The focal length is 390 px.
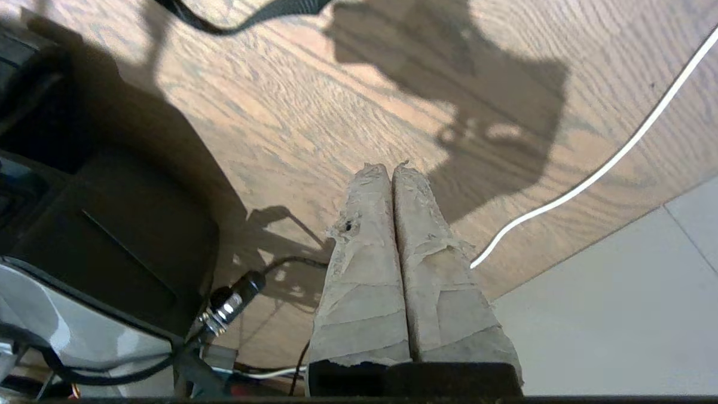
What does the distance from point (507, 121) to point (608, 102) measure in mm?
113

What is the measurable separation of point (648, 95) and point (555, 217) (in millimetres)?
202

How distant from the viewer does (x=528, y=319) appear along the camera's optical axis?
66.1 centimetres

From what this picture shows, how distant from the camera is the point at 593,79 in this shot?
420 mm

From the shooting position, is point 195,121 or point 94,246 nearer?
point 94,246

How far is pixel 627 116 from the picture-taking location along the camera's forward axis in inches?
17.85

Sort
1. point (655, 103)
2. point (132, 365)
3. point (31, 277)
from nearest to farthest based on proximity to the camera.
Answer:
point (31, 277), point (132, 365), point (655, 103)

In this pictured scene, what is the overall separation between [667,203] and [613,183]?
10.2 centimetres

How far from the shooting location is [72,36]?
39.0 centimetres

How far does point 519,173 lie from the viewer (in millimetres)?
512

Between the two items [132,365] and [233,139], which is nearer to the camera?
[132,365]

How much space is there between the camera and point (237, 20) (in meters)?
0.38

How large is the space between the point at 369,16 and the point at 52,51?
0.982 ft

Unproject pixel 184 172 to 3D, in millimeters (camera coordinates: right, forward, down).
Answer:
(-235, 516, -40)

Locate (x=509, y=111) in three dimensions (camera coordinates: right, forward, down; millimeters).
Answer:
(174, 444, -105)

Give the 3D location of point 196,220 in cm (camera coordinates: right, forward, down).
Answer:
(-19.0, 45.1, 2.2)

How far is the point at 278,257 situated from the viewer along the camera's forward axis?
0.66m

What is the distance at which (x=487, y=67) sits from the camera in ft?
1.34

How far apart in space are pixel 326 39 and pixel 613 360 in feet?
1.81

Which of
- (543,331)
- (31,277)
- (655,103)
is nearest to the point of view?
(31,277)

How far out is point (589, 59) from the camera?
0.40 metres

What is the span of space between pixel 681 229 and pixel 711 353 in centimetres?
16.2

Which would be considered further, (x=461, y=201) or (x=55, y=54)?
(x=461, y=201)
